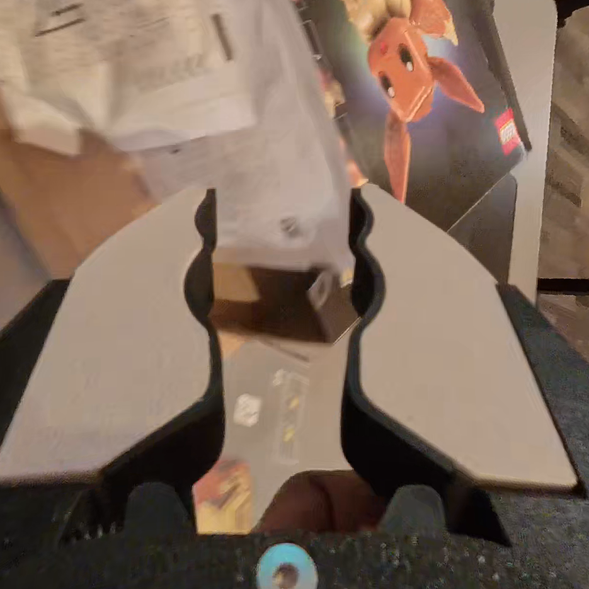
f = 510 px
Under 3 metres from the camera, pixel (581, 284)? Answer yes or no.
Yes
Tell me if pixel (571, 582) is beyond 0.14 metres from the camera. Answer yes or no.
No
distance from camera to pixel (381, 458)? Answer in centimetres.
About 7.6 centimetres
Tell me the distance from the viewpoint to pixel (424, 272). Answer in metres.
About 0.097 metres
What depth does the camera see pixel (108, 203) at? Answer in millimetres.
About 268 millimetres
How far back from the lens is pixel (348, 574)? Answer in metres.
About 0.055 metres
